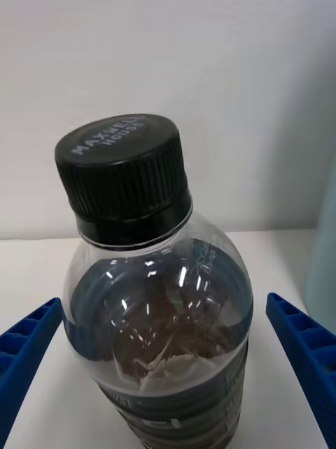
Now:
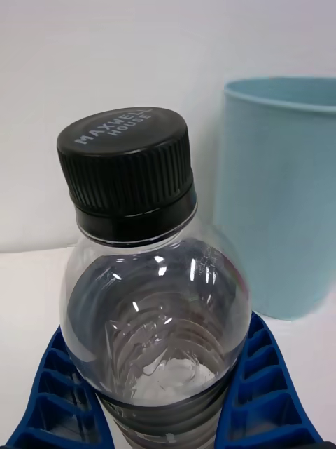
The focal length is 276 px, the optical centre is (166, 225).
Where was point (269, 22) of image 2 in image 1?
out of view
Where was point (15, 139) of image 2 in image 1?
[39, 89]
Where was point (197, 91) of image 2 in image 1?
out of view
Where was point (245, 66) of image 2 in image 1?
out of view
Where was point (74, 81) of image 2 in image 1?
out of view
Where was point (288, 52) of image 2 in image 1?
out of view
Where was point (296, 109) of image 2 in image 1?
out of view
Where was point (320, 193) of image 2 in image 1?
out of view
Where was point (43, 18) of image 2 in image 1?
out of view
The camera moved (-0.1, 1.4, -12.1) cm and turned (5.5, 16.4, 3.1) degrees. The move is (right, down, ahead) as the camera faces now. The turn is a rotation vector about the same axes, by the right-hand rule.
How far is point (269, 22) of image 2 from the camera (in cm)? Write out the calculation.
Match in image 1: out of view, so can't triangulate
Depth ≈ 29.7 cm
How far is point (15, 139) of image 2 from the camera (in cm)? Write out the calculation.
Match in image 1: (39, 89)
Lens distortion: small
Without the rotation = (39, 89) rotated by (-5.5, -16.4, -3.1) degrees = (-74, 107)
Disparity in x = -74 - 15 = -89 px
Pixels from centre = -74 - 166 = -240 px
Depth = (focal length × move right - pixels from centre × move ahead) / disparity = (276 × (-0.1) - (-240) × (-12.1)) / (-89) = (-27.6 - 2904) / (-89) = -2931.6 / (-89) = 32.9 cm
